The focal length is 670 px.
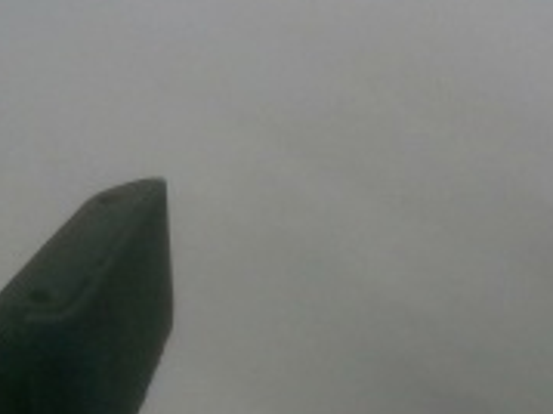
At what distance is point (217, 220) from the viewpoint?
0.586ft

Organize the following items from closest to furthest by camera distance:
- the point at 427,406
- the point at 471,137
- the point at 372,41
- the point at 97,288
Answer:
the point at 97,288, the point at 427,406, the point at 471,137, the point at 372,41

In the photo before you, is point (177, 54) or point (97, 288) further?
point (177, 54)

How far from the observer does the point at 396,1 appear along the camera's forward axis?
21.2cm

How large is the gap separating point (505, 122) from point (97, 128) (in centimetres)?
11.7

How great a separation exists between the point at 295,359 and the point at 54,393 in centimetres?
9.7

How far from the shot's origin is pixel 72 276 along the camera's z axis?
72 millimetres

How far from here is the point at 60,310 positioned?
6.6 centimetres

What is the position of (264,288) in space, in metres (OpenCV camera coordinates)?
(-0.003, 0.020, 0.168)

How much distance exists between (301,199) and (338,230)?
0.014m

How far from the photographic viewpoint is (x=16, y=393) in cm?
6.7

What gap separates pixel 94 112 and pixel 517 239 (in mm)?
125

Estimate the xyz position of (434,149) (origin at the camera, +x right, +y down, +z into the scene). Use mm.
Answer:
(44, -16, 183)

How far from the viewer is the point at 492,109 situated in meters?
0.187

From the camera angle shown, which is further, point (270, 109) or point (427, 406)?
point (270, 109)

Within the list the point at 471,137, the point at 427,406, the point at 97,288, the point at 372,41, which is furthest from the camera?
the point at 372,41

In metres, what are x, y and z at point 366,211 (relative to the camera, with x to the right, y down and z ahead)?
(0.024, 0.001, 0.175)

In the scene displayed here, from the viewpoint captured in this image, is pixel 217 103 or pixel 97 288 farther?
pixel 217 103

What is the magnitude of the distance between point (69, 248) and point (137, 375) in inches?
0.70

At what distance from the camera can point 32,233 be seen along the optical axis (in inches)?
7.19

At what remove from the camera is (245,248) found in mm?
174

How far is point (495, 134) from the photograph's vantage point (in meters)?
0.183

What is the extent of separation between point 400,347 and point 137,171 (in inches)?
3.38
